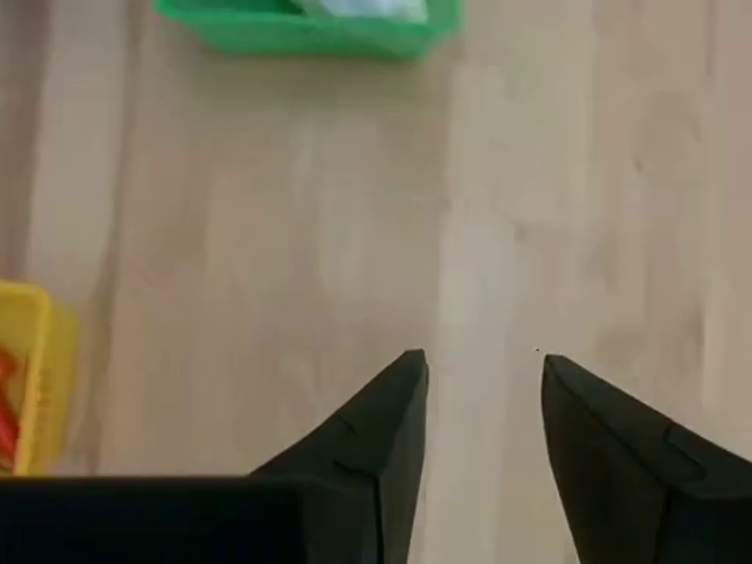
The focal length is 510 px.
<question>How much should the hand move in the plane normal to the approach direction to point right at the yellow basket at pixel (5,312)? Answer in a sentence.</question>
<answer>It's 24.6 centimetres to the left and 5.4 centimetres down in the gripper's frame.</answer>
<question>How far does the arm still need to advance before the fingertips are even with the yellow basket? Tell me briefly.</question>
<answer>It's 15.2 centimetres.</answer>
